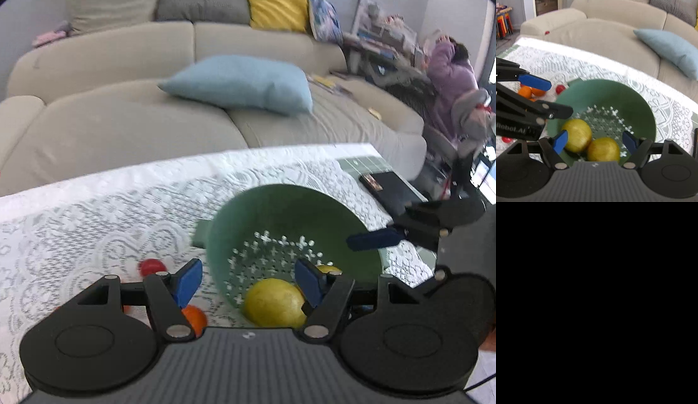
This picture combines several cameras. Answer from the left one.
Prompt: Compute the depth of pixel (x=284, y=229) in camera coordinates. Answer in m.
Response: It's 0.334m away.

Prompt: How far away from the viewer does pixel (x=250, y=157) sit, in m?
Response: Close to 0.490m.

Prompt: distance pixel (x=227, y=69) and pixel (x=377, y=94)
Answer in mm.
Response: I'd say 869mm.

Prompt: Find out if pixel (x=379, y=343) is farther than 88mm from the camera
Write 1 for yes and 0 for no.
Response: 0

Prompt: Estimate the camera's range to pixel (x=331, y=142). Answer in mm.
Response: The depth is 654mm.

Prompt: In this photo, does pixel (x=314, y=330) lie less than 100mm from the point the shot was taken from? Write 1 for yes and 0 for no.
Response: 1

